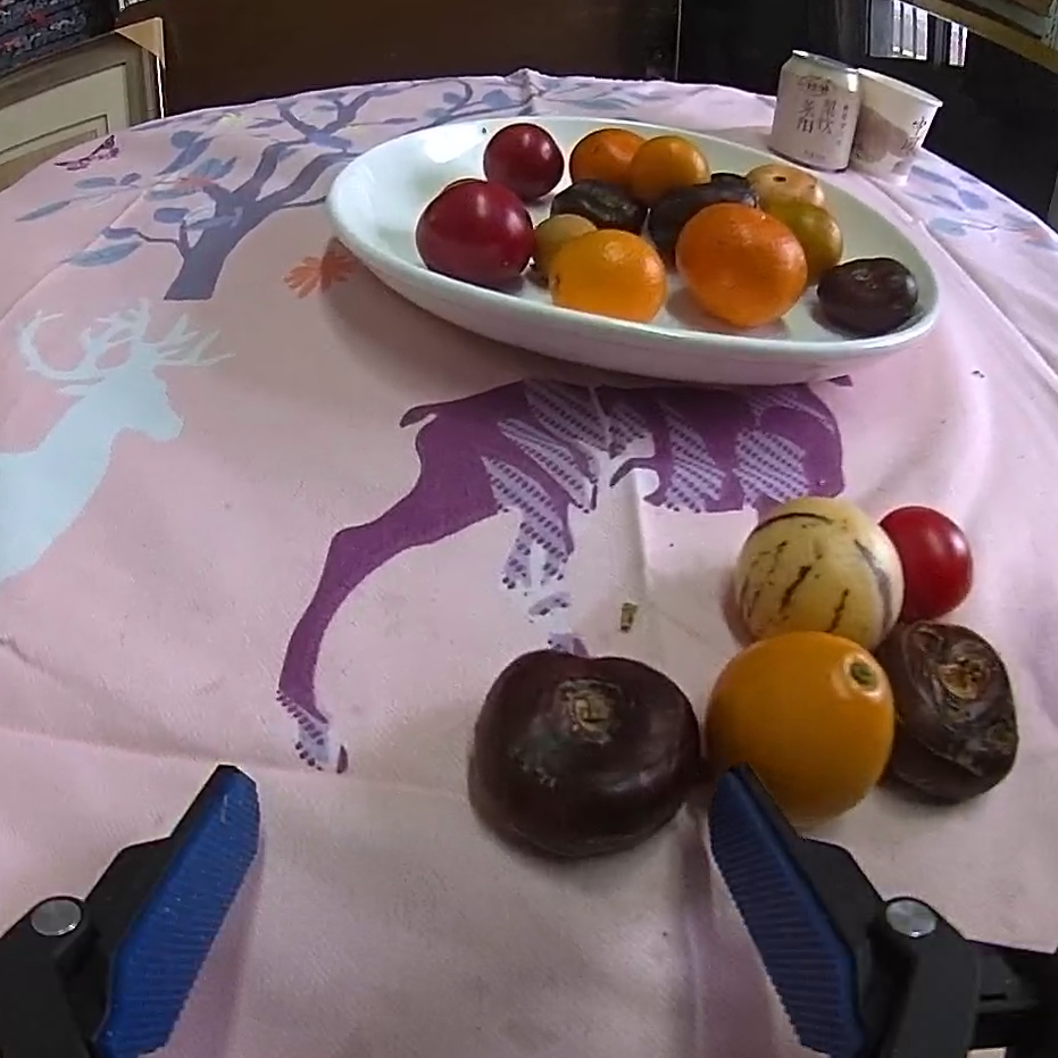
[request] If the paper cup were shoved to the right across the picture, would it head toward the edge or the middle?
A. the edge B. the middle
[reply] A
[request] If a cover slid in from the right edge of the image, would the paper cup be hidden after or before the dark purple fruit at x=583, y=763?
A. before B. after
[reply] A
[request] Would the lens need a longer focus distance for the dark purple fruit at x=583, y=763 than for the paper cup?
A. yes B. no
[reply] B
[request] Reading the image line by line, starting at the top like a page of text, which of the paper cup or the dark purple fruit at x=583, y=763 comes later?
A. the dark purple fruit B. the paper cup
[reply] A
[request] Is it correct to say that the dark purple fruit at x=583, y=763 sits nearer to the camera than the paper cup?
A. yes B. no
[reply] A
